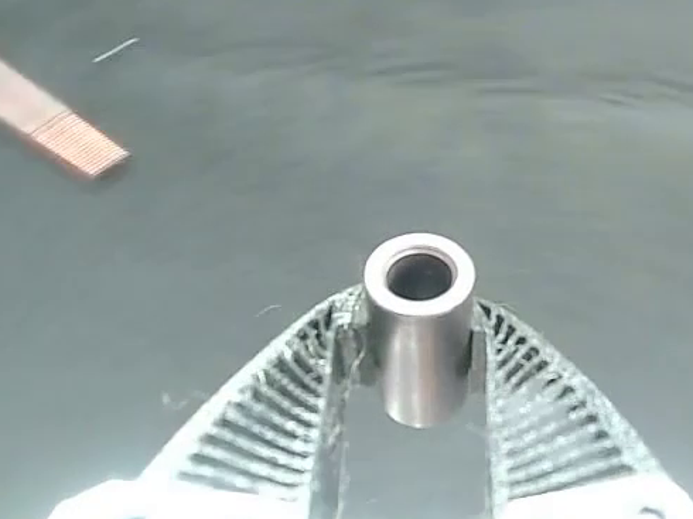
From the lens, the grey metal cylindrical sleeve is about 11 centimetres away.
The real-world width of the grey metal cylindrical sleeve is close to 2 centimetres.
